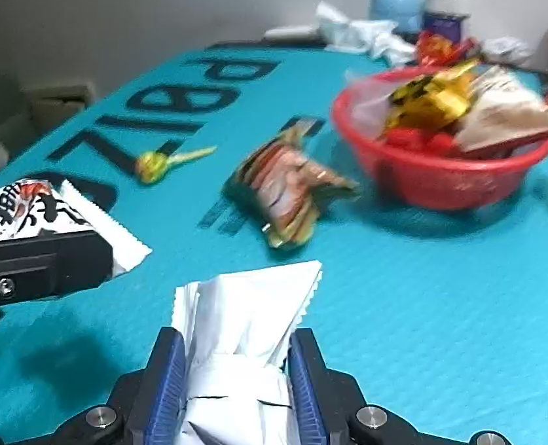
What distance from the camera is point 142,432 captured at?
0.070m

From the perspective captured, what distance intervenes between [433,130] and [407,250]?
81 mm

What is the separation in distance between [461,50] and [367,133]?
0.281 m

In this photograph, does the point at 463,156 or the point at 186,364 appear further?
the point at 463,156

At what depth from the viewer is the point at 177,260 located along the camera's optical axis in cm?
27.5

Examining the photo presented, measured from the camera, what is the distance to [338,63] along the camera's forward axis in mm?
524

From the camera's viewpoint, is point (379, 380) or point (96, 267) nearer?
point (96, 267)

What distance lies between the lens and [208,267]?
0.877 feet

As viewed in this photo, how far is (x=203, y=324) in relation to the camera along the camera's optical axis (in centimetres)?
11.0

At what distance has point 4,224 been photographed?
12.3 centimetres

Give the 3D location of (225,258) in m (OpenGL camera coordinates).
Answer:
(-0.033, -0.025, -0.271)

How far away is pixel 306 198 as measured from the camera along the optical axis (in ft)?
0.876

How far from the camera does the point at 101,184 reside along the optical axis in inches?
14.45

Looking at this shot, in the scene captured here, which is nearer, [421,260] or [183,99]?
[421,260]

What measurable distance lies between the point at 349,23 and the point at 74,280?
55.0cm

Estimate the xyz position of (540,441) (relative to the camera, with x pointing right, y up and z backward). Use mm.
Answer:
(132, -102, -142)

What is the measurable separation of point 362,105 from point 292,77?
0.236m
